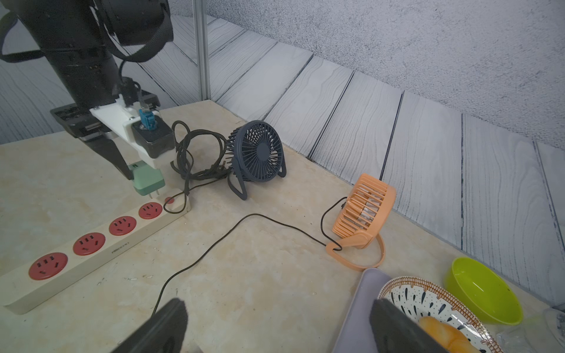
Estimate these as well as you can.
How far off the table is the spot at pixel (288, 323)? 0 mm
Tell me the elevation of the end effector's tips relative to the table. 233 mm
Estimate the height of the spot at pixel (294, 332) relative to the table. 0 mm
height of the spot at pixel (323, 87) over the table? 182 mm
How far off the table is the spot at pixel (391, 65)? 269 mm
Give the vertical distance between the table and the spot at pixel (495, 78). 299 mm
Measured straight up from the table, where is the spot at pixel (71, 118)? 191 mm
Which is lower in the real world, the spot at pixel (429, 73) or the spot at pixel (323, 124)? The spot at pixel (323, 124)
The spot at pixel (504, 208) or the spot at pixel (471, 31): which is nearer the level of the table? The spot at pixel (504, 208)
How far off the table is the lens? 333 mm
